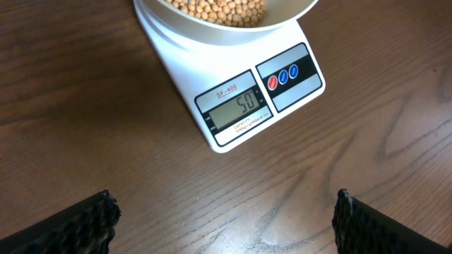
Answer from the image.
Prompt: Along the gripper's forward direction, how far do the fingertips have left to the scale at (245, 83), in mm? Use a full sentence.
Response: The forward offset of the scale at (245, 83) from the gripper's fingertips along the approach axis is 157 mm.

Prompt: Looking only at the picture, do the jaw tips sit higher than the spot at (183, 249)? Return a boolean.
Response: True.

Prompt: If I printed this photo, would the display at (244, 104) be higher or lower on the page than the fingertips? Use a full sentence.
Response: The display at (244, 104) is higher in the photo.

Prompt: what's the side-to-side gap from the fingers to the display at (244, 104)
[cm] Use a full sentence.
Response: Compared with the fingertips, the display at (244, 104) sits off to the side by 1.7 cm to the right.

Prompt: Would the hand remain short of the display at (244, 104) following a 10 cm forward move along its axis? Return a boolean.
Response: True

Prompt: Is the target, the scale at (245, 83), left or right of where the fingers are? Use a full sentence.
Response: In the photo, the scale at (245, 83) is found to the right of the gripper.

